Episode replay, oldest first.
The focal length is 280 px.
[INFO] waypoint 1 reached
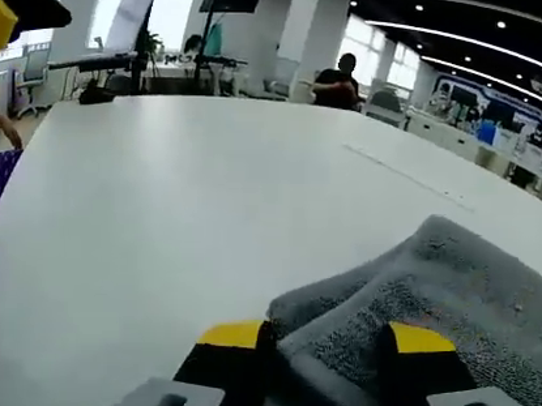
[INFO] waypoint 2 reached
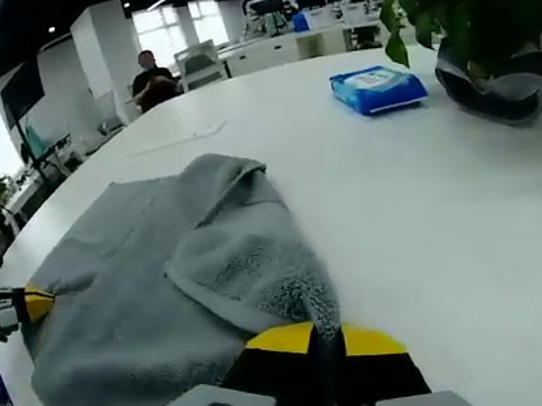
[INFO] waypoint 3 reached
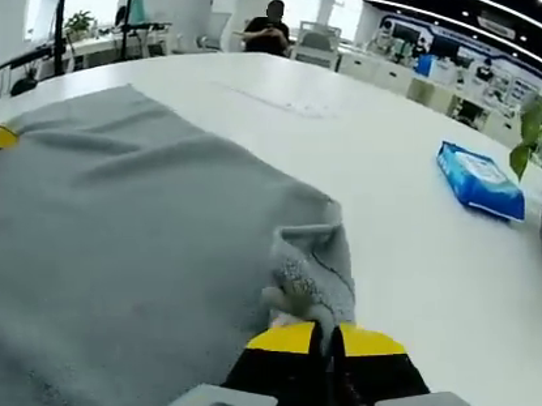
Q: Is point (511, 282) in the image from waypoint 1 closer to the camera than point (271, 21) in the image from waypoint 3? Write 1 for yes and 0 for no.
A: 1
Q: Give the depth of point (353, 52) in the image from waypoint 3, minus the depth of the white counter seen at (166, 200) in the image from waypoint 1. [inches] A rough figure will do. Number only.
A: 85
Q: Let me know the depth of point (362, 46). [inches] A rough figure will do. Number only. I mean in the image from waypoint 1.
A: 182
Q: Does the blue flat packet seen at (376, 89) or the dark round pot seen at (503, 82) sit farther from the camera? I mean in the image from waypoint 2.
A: blue flat packet
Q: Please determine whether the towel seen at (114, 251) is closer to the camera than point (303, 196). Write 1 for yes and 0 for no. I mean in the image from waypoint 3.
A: 1
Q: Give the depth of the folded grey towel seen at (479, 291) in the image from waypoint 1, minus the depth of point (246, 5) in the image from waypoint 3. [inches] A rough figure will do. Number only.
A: -130
